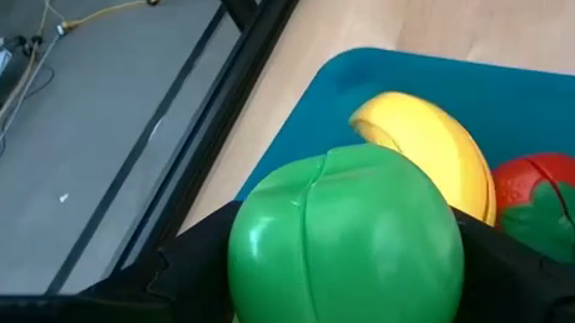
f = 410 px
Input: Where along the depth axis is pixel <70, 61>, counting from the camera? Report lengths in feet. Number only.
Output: 8.5
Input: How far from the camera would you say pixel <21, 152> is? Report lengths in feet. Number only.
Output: 7.3
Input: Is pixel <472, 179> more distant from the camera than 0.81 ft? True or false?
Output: false
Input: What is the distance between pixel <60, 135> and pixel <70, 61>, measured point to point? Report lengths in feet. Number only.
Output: 2.3
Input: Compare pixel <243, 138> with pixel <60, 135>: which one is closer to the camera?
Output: pixel <243, 138>
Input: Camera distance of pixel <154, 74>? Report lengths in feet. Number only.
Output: 6.9
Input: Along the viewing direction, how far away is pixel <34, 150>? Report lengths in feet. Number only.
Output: 7.1
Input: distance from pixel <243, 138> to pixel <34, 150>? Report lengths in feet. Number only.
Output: 7.5
